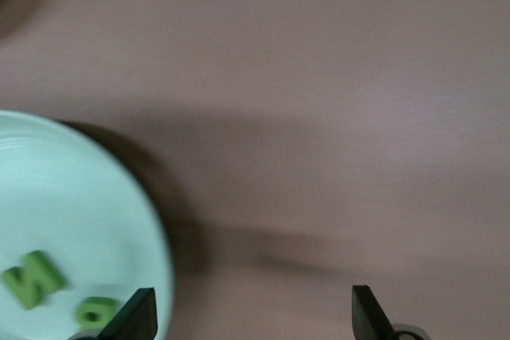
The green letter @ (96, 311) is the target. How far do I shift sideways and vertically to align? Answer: Slide 107 mm to the left and 39 mm down.
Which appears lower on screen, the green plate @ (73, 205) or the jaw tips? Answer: The jaw tips are lower in the image.
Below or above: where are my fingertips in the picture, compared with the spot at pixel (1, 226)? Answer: In the picture, the fingertips are below the spot at pixel (1, 226).
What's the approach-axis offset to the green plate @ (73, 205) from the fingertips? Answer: About 54 mm.
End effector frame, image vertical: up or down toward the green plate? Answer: Shift up.
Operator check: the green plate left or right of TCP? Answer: Confirmed: left.
